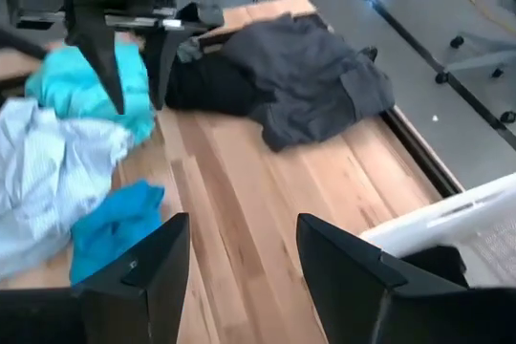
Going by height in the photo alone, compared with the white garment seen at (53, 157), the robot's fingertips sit lower.
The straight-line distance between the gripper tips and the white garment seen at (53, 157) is 16.8 inches.
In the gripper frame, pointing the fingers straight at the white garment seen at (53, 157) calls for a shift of 10.0 inches left and 3.2 inches down.
